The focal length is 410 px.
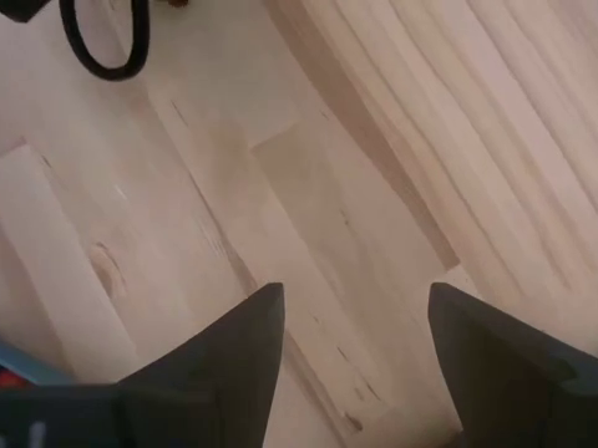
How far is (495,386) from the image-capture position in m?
0.073

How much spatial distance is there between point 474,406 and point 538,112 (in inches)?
11.65

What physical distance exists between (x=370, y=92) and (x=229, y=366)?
28.1 cm

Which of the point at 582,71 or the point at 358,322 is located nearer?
the point at 358,322

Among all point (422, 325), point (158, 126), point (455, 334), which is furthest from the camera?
point (158, 126)

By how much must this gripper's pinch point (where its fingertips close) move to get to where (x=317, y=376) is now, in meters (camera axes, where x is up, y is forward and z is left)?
(-0.088, 0.174, 0.004)

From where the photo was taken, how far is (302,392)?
28.1 centimetres

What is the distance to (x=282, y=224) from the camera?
296 millimetres

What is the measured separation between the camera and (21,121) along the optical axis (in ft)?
1.013

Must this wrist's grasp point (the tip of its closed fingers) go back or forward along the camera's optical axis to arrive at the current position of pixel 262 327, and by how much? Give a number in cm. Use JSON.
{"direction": "back", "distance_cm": 2.9}

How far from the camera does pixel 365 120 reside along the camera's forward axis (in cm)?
30.4

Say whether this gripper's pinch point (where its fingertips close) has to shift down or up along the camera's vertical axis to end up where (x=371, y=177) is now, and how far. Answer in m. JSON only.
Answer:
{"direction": "up", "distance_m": 0.054}

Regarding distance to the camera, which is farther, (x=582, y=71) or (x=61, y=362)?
(x=582, y=71)

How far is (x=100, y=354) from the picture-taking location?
0.288 meters

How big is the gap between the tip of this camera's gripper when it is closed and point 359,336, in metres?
0.188

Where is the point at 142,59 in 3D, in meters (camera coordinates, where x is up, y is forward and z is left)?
(0.125, 0.313, 0.118)

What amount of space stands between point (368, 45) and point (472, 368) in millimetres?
287

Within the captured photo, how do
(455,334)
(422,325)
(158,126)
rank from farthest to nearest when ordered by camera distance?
(158,126) → (422,325) → (455,334)

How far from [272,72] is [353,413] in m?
0.257

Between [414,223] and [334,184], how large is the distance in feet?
0.215

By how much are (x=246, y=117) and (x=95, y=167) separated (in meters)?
0.115

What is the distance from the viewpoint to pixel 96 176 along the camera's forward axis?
30.3 cm

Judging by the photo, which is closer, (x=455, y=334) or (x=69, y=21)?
(x=455, y=334)

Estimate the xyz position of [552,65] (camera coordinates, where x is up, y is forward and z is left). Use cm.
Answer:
(12.7, 30.9, -20.3)

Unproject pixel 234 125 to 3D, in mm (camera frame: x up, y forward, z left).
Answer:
(74, 305, 47)

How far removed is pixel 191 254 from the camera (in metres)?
0.294

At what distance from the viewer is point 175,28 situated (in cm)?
31.6
